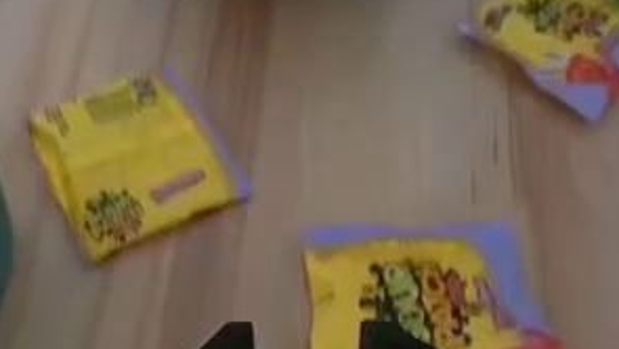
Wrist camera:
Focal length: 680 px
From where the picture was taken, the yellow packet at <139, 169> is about 280 millimeters away.
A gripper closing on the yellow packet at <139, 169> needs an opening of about 70 millimeters.
